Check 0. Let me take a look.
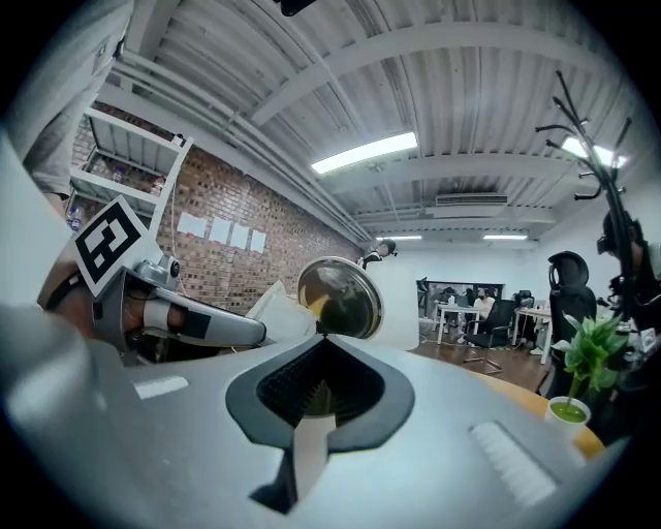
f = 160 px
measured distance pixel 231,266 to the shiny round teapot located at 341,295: 6.8 feet.
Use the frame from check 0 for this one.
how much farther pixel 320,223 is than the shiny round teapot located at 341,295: 10.6 feet.
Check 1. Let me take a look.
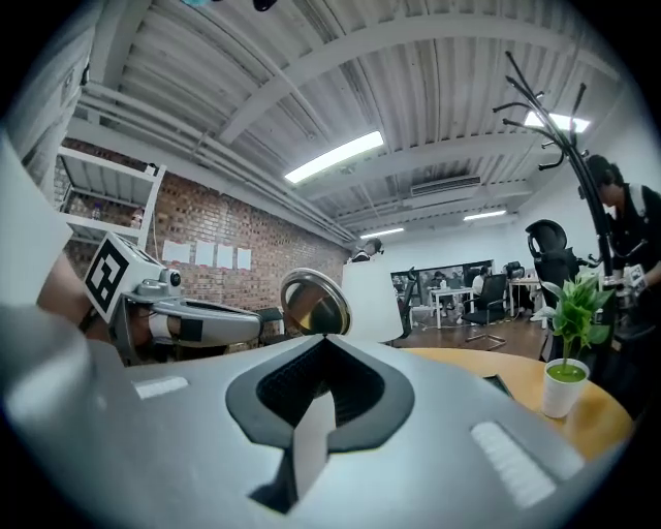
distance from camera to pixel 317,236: 12.8 feet.
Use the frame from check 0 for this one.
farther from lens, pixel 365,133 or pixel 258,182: Pixel 258,182.
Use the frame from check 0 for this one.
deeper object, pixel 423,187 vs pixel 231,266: Pixel 423,187.
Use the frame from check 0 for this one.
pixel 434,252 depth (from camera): 13.1 feet.
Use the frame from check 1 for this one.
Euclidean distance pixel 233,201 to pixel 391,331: 8.3 feet.
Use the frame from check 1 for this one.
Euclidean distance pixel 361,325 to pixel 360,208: 12.7 feet.
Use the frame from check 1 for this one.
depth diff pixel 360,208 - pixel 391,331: 11.6 feet.
